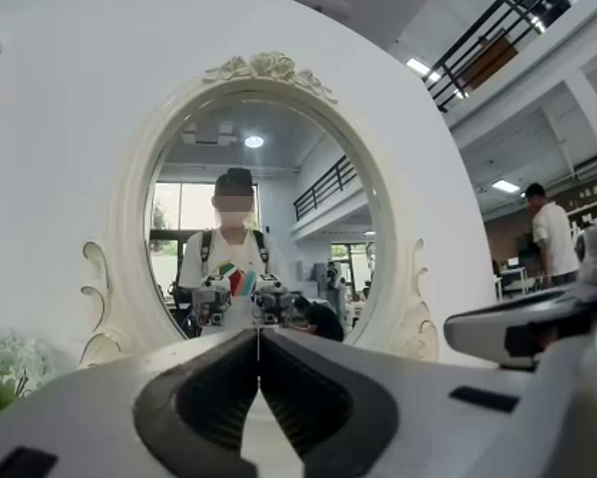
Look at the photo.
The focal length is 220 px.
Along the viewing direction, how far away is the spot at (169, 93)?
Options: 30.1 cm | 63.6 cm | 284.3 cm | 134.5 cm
30.1 cm
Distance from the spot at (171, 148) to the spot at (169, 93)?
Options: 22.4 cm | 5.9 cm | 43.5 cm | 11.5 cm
11.5 cm
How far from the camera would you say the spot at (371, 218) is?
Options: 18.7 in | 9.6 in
18.7 in
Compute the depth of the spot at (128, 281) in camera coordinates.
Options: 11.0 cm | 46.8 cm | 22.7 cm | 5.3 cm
22.7 cm
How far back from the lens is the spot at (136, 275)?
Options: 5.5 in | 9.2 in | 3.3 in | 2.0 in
9.2 in
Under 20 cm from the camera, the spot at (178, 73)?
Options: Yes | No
No
